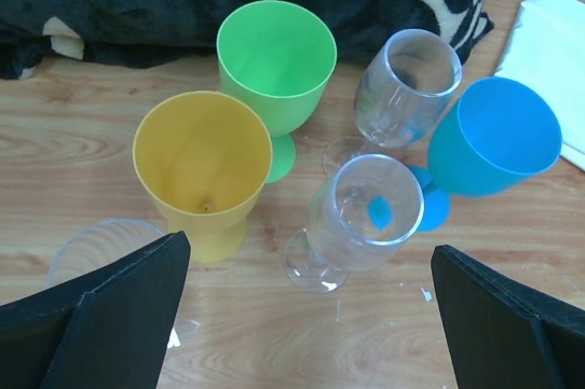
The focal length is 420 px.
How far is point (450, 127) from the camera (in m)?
0.312
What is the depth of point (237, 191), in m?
0.332
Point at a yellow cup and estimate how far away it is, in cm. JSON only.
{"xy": [202, 152], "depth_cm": 32.3}
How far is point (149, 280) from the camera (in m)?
0.115
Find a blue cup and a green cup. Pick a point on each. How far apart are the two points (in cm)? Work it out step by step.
Blue cup: pixel (497, 139), depth ≈ 35.3 cm
Green cup: pixel (276, 47), depth ≈ 34.2 cm
Gap in the image plane ≈ 19.8 cm
Depth gap = 35.3 − 34.2 = 1.1 cm
Distance = √(gap in the image plane² + depth gap²) = √(19.8² + 1.1²) = 19.8 cm
